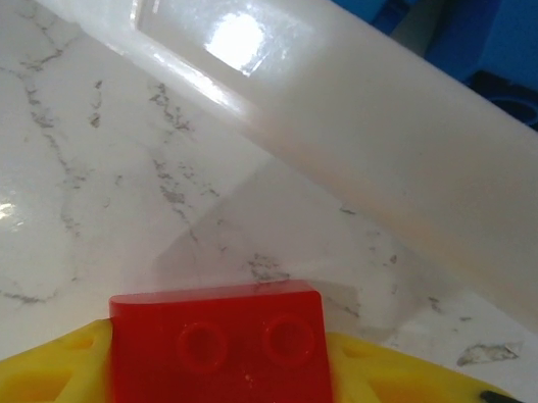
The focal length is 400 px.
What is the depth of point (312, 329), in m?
0.08
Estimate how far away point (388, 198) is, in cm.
7.1
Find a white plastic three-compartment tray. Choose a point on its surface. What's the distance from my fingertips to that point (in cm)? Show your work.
Where the fingertips would meet: at (221, 351), depth: about 9.3 cm
White plastic three-compartment tray: at (381, 129), depth: about 6.6 cm
Ahead = object depth - fingertip depth = 6.6 - 9.3 = -2.7 cm
Right of the fingertips: about 2.6 cm
Down from the fingertips: about -4.7 cm
Total distance = sqrt(ahead^2 + right^2 + down^2) = sqrt((-2.7)^2 + 2.6^2 + (-4.7)^2) = 6.0 cm
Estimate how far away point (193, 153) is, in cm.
10.6
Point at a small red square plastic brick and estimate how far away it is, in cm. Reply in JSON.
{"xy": [217, 361], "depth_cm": 7.7}
